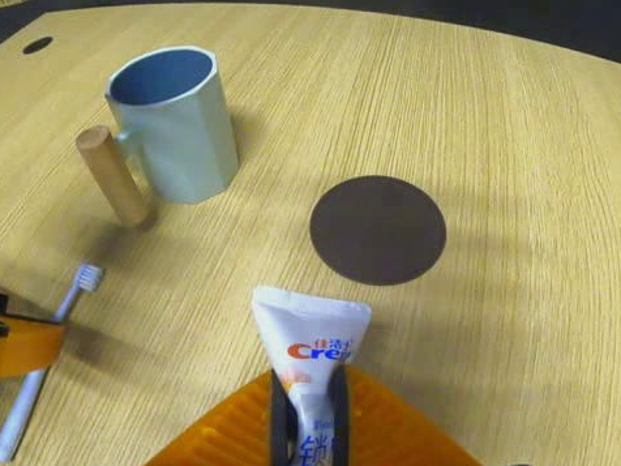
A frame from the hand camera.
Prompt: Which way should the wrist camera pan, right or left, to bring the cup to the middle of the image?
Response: Left.

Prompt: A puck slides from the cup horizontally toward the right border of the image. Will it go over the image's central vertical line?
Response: Yes.

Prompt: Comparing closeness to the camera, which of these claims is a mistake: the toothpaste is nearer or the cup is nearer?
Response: The cup is nearer.

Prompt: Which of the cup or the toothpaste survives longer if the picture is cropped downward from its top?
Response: The toothpaste.

